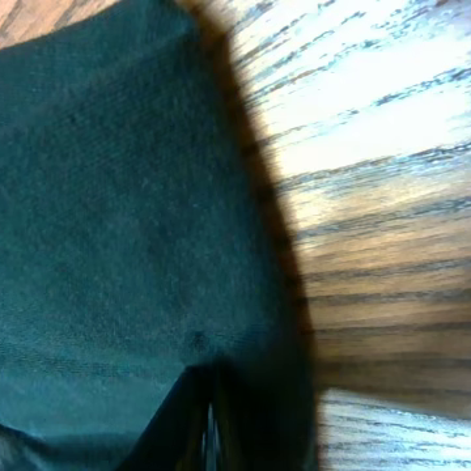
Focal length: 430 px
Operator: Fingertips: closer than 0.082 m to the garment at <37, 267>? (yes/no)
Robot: Yes.
